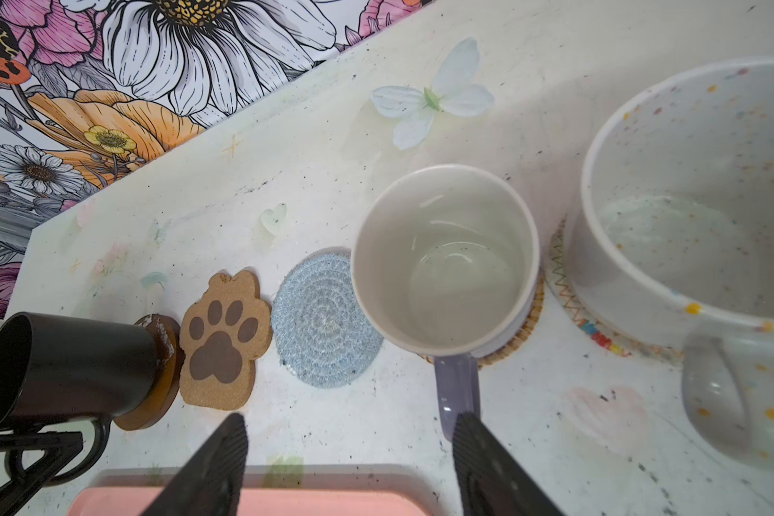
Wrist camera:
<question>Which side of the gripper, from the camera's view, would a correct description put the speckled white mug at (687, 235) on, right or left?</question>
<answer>right</answer>
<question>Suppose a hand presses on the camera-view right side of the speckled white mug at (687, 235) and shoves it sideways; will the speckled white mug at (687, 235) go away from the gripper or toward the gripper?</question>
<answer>toward the gripper</answer>
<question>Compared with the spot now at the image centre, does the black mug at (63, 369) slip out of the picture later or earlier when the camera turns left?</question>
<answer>later</answer>
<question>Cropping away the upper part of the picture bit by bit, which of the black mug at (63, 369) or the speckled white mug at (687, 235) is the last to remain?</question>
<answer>the black mug</answer>
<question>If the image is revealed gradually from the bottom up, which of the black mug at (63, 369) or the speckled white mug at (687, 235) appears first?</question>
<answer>the black mug</answer>
